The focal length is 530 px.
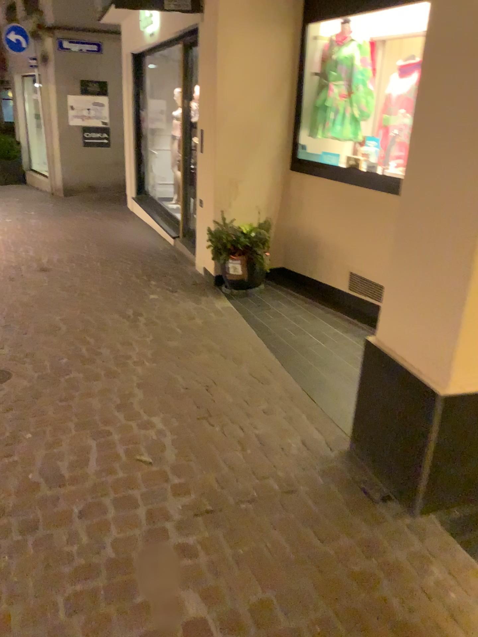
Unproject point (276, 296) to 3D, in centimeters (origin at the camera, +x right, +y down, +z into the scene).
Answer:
(33, -13, 452)

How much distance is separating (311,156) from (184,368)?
91.1 inches

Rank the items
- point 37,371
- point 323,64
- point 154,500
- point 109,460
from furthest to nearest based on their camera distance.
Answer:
1. point 323,64
2. point 37,371
3. point 109,460
4. point 154,500

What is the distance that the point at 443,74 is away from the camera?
1651mm

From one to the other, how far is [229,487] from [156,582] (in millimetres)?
521

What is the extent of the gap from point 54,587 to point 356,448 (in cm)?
129

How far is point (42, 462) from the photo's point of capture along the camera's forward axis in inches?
88.4

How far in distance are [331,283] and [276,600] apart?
312 centimetres

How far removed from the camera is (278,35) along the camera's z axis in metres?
4.30

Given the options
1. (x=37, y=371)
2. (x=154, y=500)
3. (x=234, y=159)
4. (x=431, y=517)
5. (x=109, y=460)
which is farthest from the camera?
(x=234, y=159)

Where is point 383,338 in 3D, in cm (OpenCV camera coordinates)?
(56, 10, 204)

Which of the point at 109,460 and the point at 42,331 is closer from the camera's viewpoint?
the point at 109,460

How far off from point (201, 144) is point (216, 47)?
76 centimetres

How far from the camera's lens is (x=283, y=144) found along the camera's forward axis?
4.63 meters

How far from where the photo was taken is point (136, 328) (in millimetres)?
3799

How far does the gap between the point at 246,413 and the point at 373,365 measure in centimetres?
81

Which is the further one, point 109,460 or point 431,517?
point 109,460

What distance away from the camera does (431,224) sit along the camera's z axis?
1777mm

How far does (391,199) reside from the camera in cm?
368

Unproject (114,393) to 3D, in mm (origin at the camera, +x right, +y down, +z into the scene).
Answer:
(-669, 442, 2859)

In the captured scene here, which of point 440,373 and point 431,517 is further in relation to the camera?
point 431,517

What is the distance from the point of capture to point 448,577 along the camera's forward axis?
165 cm

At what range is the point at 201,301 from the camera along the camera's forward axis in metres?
4.39
